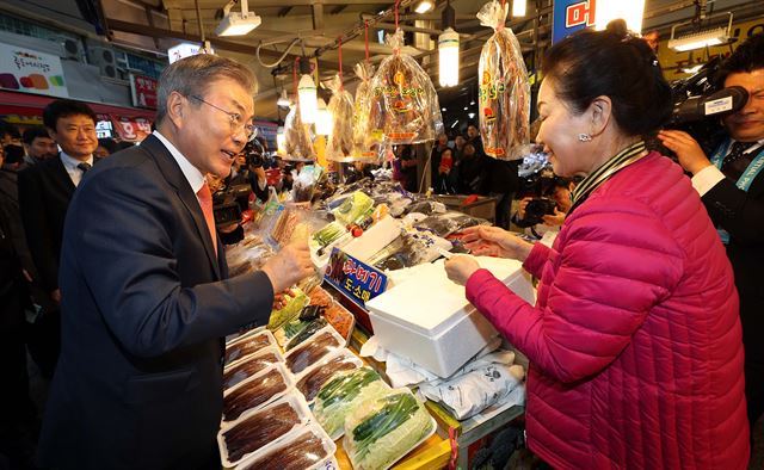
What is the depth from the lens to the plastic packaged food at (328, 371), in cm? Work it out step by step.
Edge pixels: (300, 392), (355, 353)
Physical size parallel to the image plane ≈ 31.6 cm
Size in the image = √((355 - 300)² + (392 - 353)²) = 67 px
Focal length ≈ 360 px
Depth = focal length × physical size / size in the image = 360 × 31.6 / 67 = 169.8 cm
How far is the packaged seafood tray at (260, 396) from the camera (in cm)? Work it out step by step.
Edge pixels: (223, 412), (288, 376)
Physical size parallel to the image plane ≈ 35.0 cm
Size in the image = √((288 - 223)² + (412 - 376)²) = 74 px
Depth = focal length × physical size / size in the image = 360 × 35.0 / 74 = 170.3 cm
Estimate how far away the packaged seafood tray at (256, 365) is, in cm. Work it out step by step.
Edge pixels: (224, 382), (279, 352)
Physical size parallel to the image plane ≈ 32.6 cm
Size in the image = √((279 - 224)² + (382 - 352)²) = 63 px
Depth = focal length × physical size / size in the image = 360 × 32.6 / 63 = 186.3 cm
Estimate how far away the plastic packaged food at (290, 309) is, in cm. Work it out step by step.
Edge pixels: (302, 290), (271, 330)
Physical size parallel to the image plane ≈ 31.6 cm
Size in the image = √((302 - 271)² + (330 - 290)²) = 51 px
Depth = focal length × physical size / size in the image = 360 × 31.6 / 51 = 223.1 cm
